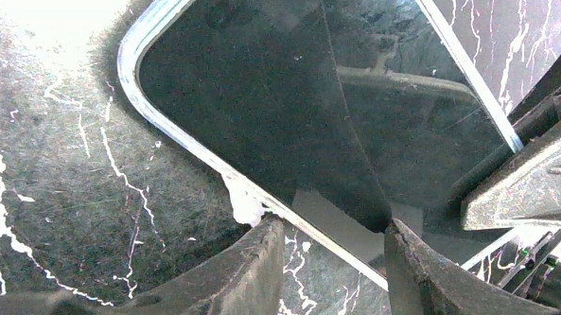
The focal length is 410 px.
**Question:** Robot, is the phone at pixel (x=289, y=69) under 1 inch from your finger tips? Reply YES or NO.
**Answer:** NO

